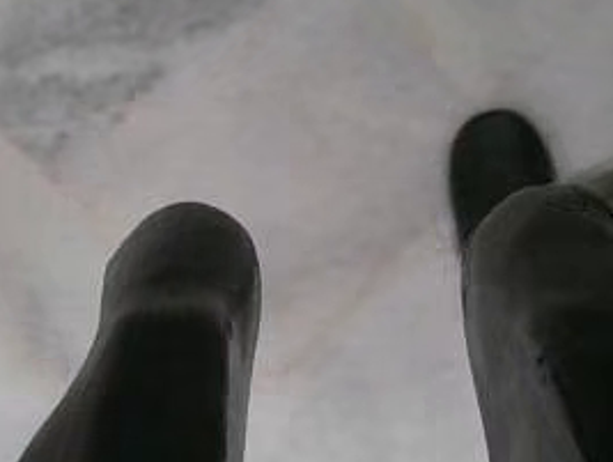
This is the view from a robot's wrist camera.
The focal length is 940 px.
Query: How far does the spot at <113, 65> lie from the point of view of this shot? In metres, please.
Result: 0.599 metres
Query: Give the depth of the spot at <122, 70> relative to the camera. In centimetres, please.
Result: 59.9 centimetres
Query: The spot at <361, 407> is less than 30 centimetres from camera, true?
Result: no
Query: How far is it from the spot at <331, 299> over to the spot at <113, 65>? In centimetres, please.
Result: 20.8 centimetres
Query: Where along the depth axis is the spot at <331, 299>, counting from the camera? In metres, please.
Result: 0.607 metres
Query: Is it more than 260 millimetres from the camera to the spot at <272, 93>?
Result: yes
